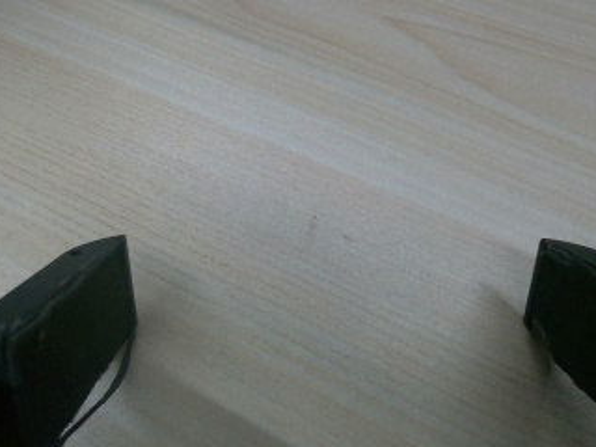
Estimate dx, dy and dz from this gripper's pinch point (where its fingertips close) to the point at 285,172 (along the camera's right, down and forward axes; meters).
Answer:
(-0.011, -0.021, 0.005)

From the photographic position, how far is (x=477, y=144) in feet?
0.401

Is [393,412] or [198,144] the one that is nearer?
[393,412]

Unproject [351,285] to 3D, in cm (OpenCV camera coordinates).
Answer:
(1.3, 1.6, 10.3)

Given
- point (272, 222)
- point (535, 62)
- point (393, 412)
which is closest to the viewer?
point (393, 412)

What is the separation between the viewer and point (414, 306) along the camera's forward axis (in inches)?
3.97

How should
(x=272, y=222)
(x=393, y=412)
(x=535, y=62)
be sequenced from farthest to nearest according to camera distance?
(x=535, y=62)
(x=272, y=222)
(x=393, y=412)

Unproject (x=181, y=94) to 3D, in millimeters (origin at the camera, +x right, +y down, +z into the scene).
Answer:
(-38, -42, 130)

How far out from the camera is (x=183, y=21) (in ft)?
0.478

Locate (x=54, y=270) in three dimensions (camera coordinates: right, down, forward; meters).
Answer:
(-0.041, 0.008, 0.067)

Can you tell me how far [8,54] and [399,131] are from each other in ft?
0.444

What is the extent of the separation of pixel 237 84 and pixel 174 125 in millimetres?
25

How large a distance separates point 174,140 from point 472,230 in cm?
9.0

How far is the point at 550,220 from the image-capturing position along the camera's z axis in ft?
0.365

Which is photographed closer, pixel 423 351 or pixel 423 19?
pixel 423 351

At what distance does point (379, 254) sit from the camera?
0.107m

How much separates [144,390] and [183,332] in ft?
0.049

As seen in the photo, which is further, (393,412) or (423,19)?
(423,19)

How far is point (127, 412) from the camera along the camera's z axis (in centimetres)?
9.0

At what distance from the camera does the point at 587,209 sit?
0.113 meters

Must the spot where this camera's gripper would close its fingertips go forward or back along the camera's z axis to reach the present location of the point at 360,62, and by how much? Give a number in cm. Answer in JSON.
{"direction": "forward", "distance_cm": 2.4}

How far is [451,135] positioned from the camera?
124 millimetres

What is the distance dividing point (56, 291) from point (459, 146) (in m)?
0.110

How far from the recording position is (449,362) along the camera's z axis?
0.312 feet

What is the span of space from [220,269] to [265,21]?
95 mm

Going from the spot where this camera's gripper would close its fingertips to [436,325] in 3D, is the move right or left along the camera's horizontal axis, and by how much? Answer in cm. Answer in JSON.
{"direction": "right", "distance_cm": 2.6}

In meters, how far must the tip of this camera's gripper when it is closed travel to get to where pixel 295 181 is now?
0.021
